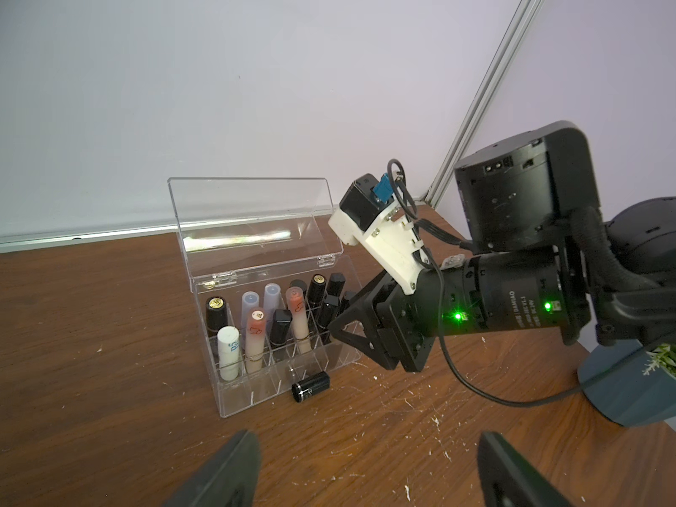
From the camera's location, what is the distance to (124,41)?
0.357 meters

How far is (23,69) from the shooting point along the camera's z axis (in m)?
0.337

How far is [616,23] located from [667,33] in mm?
74

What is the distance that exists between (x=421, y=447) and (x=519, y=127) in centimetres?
61.9

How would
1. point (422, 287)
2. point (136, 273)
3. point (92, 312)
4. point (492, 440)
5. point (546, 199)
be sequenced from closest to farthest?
point (492, 440) → point (546, 199) → point (422, 287) → point (92, 312) → point (136, 273)

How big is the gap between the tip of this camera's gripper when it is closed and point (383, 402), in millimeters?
281

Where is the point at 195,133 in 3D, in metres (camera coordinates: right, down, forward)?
(-0.202, -0.160, 0.448)

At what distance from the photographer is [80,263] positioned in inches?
15.71

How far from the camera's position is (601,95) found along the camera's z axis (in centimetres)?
47.7

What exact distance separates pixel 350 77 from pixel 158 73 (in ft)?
0.903

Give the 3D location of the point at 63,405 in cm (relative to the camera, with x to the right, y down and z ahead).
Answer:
(-25.4, 13.3, 28.2)

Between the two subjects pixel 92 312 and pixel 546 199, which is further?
pixel 92 312

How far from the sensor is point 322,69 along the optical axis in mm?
474

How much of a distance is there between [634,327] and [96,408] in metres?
0.426

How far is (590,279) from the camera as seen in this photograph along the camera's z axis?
0.491 feet

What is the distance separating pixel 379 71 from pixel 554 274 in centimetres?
47.9

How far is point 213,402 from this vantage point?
1.004 ft

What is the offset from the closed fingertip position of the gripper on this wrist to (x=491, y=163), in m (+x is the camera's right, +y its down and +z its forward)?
(0.076, -0.103, 0.062)

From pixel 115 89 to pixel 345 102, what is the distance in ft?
1.055

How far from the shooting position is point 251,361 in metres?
0.321

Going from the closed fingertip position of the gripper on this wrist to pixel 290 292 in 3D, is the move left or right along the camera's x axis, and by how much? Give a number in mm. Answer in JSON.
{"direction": "left", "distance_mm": 60}

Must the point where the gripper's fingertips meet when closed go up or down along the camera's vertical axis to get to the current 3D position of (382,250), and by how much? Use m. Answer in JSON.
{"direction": "up", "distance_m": 0.059}

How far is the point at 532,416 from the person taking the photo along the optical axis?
1.212ft

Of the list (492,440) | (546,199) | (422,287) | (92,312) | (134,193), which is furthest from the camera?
(134,193)

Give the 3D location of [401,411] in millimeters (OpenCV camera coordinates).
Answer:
(80, 184, 337)

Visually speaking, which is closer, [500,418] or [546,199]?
[546,199]

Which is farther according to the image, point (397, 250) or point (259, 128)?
point (259, 128)
